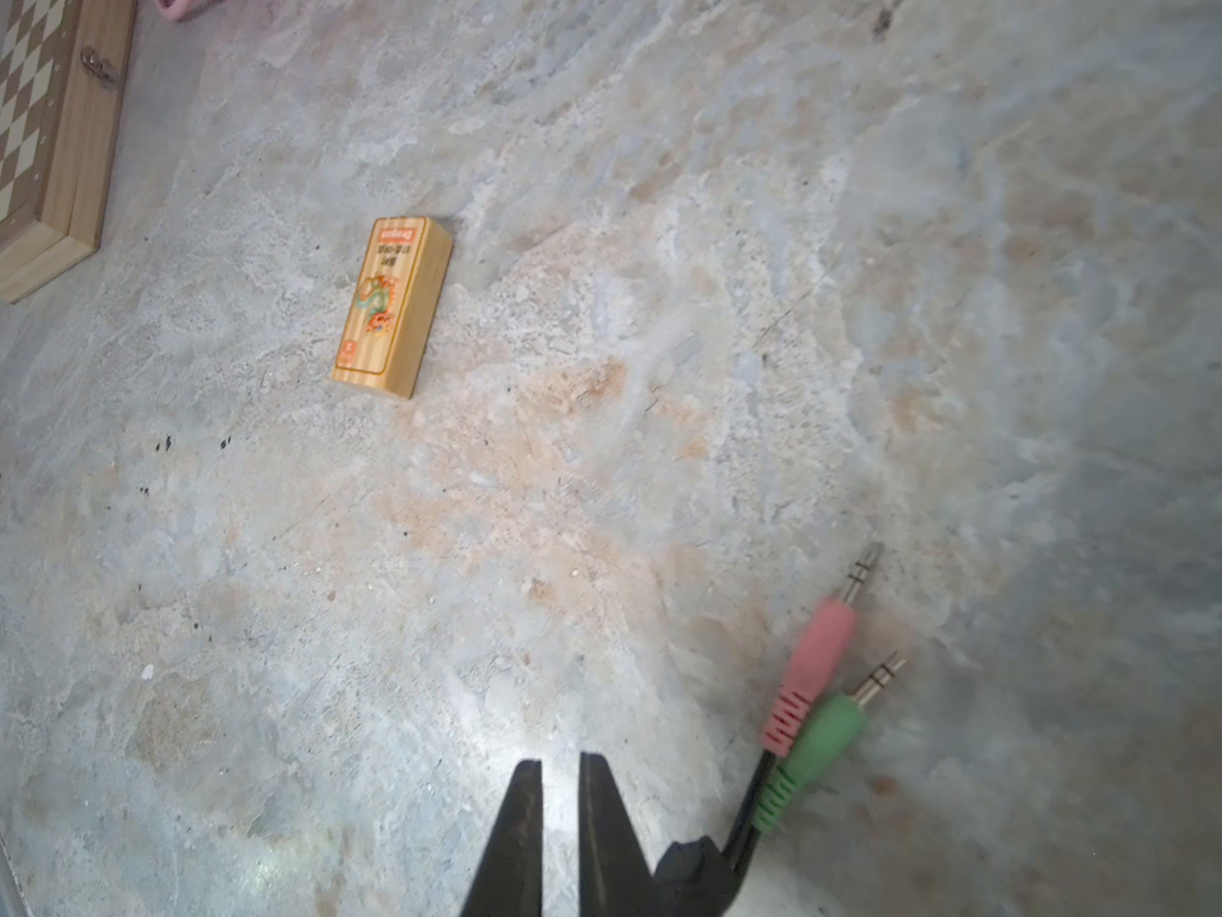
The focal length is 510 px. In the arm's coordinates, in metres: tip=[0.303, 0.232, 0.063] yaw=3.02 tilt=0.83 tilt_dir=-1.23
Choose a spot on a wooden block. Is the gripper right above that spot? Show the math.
Wooden block: pixel (389, 322)
Where the gripper would land: (631, 741)
Offset right in the picture ≈ -0.078 m
Offset up in the picture ≈ 0.126 m
Picture right, in the arm's axes = (cos(yaw), sin(yaw)) = (cos(3.02), sin(3.02)) = (-0.993, 0.121)
Picture up, in the arm's axes = (-sin(yaw), cos(yaw)) = (-0.121, -0.993)
Move = offset right · picture right + offset up · picture up = -0.078 · (-0.993, 0.121) + 0.126 · (-0.121, -0.993) = (0.062, -0.135) m
Goal = tip + move = (0.303, 0.232) + (0.062, -0.135) = (0.365, 0.097) m
Distance to move = √(0.062² + (-0.135)²) = 0.149 m
Lined up (within 0.02 m)? 0.149 ≥ 0.02, so no
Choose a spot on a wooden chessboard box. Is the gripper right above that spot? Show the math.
Wooden chessboard box: pixel (43, 173)
Where the gripper would land: (631, 741)
Offset right in the picture ≈ -0.342 m
Offset up in the picture ≈ 0.282 m
Picture right, in the arm's axes = (cos(yaw), sin(yaw)) = (cos(3.02), sin(3.02)) = (-0.993, 0.121)
Picture up, in the arm's axes = (-sin(yaw), cos(yaw)) = (-0.121, -0.993)
Move = offset right · picture right + offset up · picture up = -0.342 · (-0.993, 0.121) + 0.282 · (-0.121, -0.993) = (0.305, -0.321) m
Goal = tip + move = (0.303, 0.232) + (0.305, -0.321) = (0.608, -0.089) m
Distance to move = √(0.305² + (-0.321)²) = 0.443 m
Lined up (within 0.02 m)? 0.443 ≥ 0.02, so no
